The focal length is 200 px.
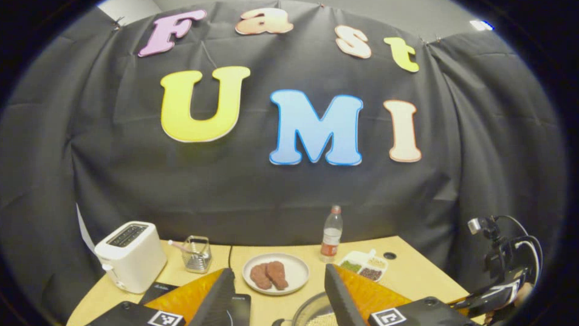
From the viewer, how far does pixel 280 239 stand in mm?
728

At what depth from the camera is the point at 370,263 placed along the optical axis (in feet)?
1.87

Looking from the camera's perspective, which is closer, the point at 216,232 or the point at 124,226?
the point at 124,226

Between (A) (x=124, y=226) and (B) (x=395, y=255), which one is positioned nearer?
(A) (x=124, y=226)

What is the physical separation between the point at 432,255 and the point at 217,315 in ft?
4.10

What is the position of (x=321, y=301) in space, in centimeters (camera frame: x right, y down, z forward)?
(8.5, 36.4, 34.4)

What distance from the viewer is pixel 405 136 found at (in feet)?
2.45

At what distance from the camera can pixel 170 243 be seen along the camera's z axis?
0.43m

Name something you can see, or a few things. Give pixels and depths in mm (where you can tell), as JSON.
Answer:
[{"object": "white toaster", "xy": [130, 255], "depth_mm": 313}, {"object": "wire basket", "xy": [197, 254]}, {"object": "pot", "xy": [305, 318], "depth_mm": 302}, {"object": "water bottle", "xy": [332, 234]}]

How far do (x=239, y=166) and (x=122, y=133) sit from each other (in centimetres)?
52.8

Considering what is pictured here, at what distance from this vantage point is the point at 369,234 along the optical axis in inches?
30.72

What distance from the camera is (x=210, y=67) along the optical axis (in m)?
0.62

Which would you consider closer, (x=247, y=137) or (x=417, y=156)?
(x=247, y=137)

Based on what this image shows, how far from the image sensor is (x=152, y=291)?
296mm

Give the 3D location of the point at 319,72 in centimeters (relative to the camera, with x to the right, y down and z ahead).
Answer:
(12.1, -40.6, 68.1)

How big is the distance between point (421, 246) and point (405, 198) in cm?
42.7

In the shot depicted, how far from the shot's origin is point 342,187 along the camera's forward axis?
2.363 feet

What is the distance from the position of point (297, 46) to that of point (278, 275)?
948mm
